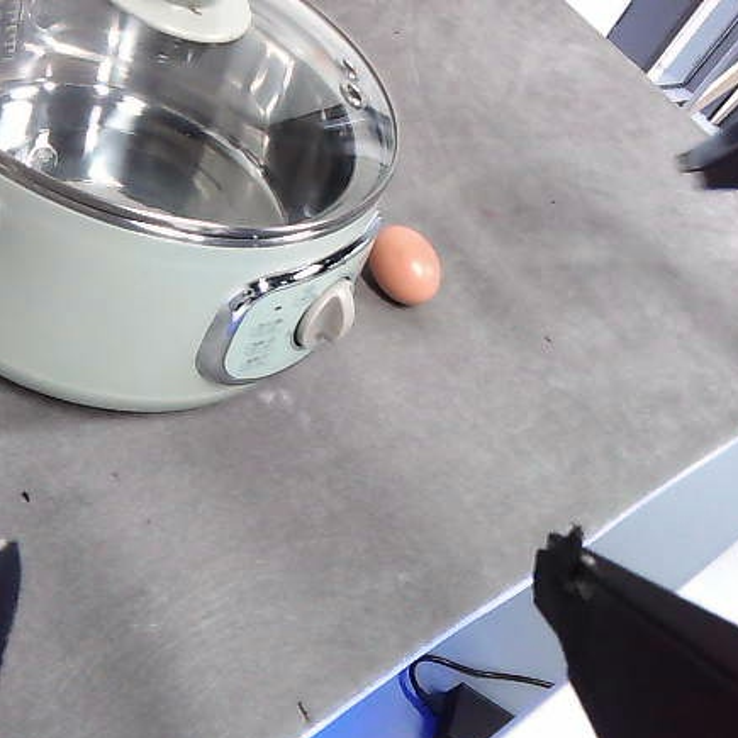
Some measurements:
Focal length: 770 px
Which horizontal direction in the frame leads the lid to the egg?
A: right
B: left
A

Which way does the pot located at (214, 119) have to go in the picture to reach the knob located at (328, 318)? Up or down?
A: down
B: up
A

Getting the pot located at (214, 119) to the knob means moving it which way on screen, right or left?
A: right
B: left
A

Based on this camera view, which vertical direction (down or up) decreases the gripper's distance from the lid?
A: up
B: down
A

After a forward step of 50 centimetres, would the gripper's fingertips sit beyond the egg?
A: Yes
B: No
A

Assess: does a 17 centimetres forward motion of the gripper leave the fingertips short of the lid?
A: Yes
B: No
A

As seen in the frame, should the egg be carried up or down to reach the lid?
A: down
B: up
B

